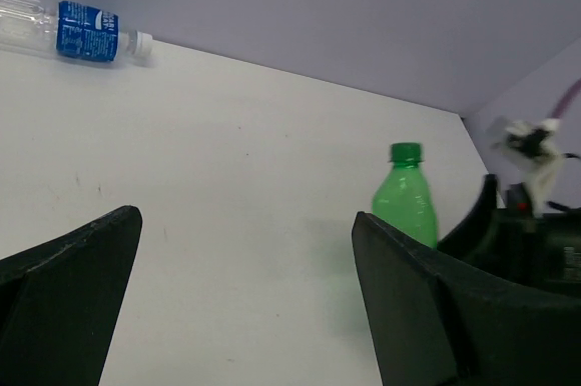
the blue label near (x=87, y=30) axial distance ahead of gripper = 35.6 centimetres.
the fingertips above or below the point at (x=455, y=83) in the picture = Below.
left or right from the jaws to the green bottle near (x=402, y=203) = Right.
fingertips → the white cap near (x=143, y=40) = 44.8 centimetres.
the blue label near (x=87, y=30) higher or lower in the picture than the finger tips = Higher.
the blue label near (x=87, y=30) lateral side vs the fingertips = Left.
